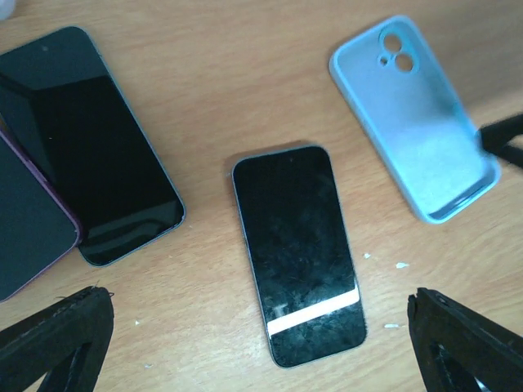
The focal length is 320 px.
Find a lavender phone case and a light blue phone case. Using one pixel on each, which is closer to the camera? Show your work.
Lavender phone case: pixel (38, 228), depth: about 19.0 cm
Light blue phone case: pixel (411, 113), depth: about 24.8 cm
Compare the depths: 19.0 < 24.8
Closer to the camera: lavender phone case
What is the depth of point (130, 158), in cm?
20.5
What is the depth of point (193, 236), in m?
0.217
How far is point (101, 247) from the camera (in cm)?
20.0
